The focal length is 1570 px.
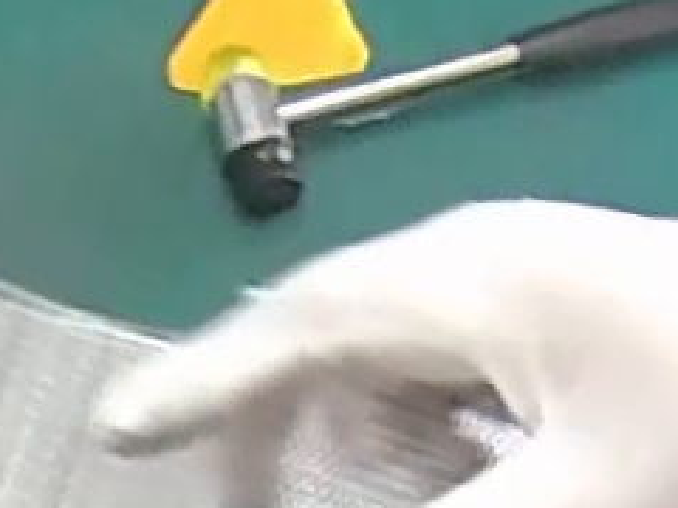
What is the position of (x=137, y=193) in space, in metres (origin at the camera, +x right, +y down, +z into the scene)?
(-0.076, -0.023, 0.597)

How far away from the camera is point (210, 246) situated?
592mm

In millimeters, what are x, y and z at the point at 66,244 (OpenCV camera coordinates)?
(-106, -4, 622)

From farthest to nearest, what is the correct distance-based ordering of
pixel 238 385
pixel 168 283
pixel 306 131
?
pixel 168 283
pixel 306 131
pixel 238 385

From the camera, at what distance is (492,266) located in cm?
32.6

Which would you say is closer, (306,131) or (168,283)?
(306,131)

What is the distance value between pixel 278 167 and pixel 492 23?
0.681 m

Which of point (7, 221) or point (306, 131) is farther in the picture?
point (7, 221)

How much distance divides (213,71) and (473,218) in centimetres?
24.6

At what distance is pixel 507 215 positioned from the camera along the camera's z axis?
0.341 m

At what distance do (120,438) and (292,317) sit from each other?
0.041 meters

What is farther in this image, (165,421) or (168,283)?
(168,283)

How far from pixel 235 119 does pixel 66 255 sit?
0.370 ft

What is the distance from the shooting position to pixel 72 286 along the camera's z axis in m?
0.630

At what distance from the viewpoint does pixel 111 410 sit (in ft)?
1.020

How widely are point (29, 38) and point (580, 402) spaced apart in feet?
1.146

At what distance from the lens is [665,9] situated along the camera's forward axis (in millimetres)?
568

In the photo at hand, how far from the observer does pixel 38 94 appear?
0.596 meters

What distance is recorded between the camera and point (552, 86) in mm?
569

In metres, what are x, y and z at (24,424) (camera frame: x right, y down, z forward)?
(-0.101, 0.054, 0.517)

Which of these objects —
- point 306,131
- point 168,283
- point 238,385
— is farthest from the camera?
point 168,283

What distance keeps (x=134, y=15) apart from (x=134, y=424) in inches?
12.61

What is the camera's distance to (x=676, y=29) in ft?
1.871
